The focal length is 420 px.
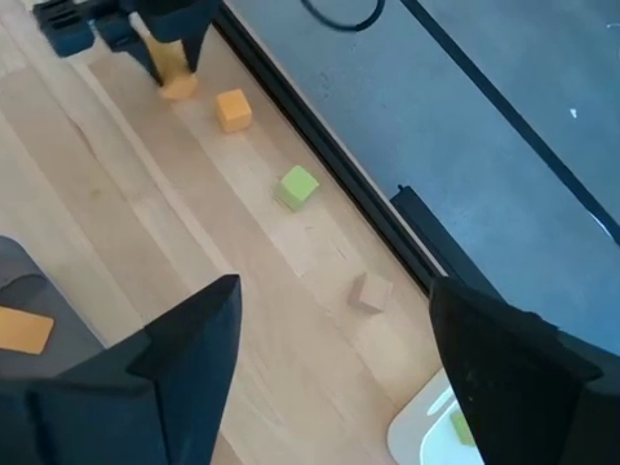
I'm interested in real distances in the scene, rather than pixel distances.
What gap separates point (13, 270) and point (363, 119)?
1.345 meters

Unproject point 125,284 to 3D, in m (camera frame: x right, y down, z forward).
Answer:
(-0.170, 0.048, 0.378)

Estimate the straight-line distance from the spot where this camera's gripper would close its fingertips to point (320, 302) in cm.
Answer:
31.3

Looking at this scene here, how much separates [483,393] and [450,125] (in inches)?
66.32

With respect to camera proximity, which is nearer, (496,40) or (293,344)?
(293,344)

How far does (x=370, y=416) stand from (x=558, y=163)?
1.682m

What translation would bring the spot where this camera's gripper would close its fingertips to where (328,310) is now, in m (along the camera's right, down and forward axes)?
(0.012, 0.059, 0.308)

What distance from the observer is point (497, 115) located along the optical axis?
1.709 meters

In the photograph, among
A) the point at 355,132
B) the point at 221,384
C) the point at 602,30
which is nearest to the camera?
the point at 221,384

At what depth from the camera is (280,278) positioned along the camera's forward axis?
41.6 cm

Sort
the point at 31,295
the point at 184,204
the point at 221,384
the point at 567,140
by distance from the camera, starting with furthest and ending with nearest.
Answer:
1. the point at 567,140
2. the point at 184,204
3. the point at 31,295
4. the point at 221,384

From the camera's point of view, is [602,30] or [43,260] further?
[602,30]

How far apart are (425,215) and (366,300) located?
601 millimetres

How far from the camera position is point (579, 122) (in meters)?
1.811

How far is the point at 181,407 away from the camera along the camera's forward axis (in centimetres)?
6.8

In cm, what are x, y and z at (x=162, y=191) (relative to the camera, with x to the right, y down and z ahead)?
(-14.9, -4.1, 41.3)

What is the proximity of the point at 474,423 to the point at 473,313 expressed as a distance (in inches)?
0.89

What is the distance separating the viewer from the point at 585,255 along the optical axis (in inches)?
63.58

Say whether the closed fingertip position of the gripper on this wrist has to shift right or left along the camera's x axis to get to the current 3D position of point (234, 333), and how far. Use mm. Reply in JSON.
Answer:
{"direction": "left", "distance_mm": 24}

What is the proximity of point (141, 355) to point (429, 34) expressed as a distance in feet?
6.404

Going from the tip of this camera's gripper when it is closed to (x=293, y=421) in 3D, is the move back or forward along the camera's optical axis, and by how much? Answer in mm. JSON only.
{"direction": "forward", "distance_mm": 268}

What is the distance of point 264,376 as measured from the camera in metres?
0.384

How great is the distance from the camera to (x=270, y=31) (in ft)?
5.057

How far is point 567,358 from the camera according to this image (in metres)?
0.067

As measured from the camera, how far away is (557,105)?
1808 millimetres

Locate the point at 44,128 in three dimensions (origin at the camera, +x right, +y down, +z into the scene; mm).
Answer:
(-263, -103, 401)

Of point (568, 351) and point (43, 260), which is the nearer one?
point (568, 351)
